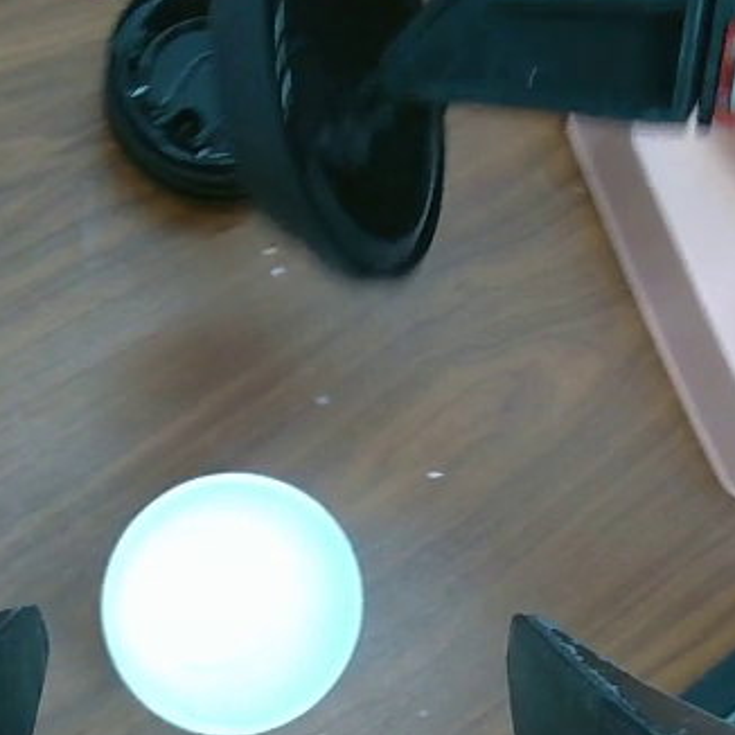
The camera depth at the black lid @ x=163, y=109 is 370 millimetres.
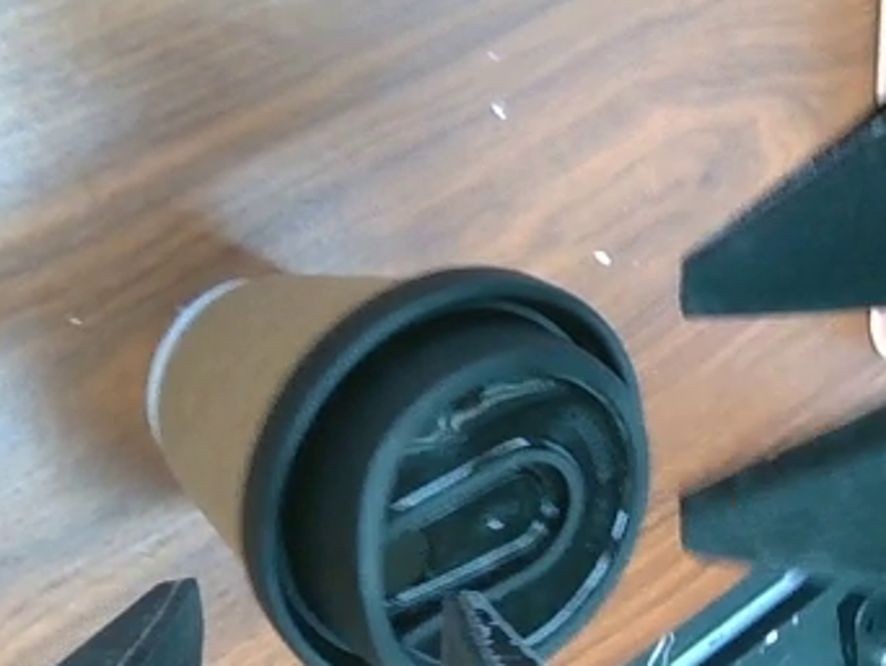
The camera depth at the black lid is 181 millimetres.
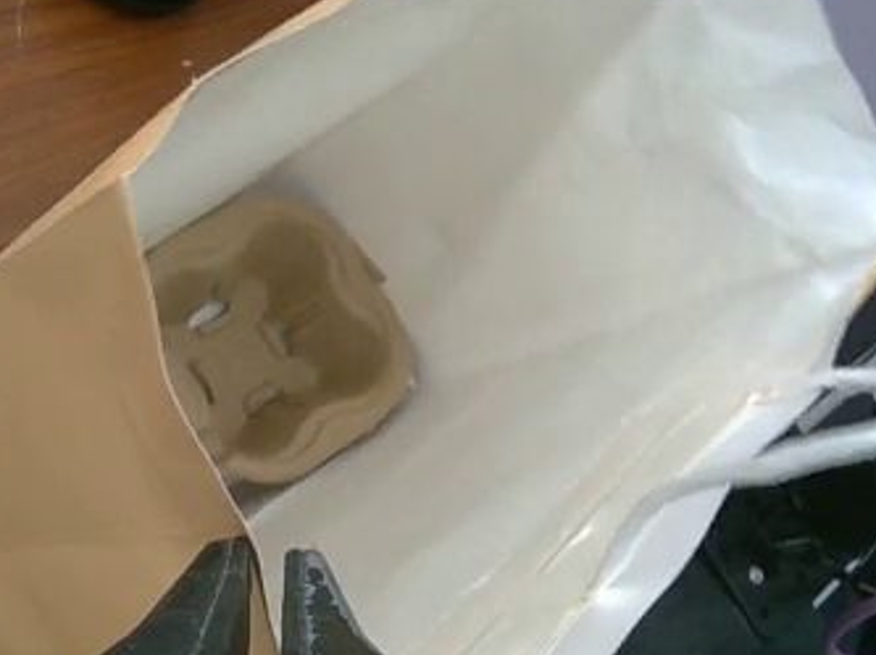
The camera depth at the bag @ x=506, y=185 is 341 millimetres.
